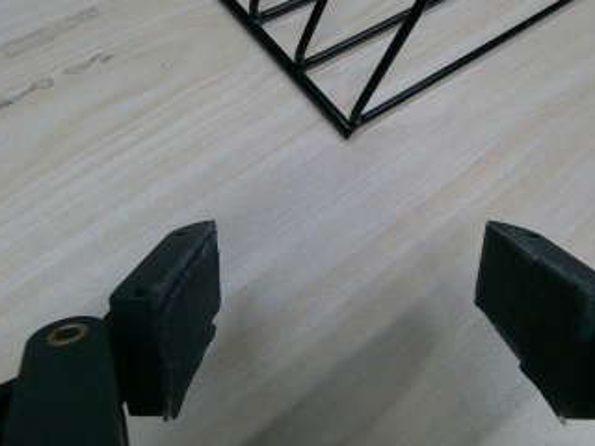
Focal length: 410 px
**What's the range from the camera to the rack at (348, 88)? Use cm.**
15.6 cm

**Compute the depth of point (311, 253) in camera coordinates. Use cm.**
12.9 cm

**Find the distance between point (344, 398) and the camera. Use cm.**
11.2 cm

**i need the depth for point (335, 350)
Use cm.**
11.7 cm

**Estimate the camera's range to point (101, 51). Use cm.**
16.1 cm

